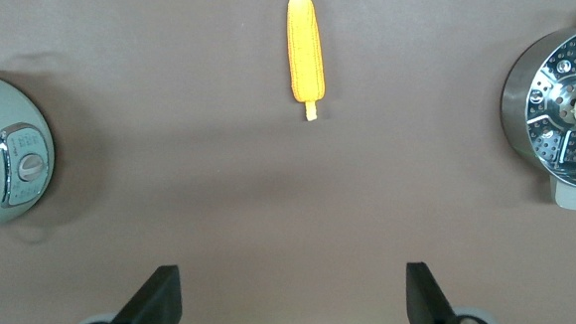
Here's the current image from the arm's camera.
how far do I still have to push forward to be even with the corn
Use inches. Format: JSON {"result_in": 16.4}
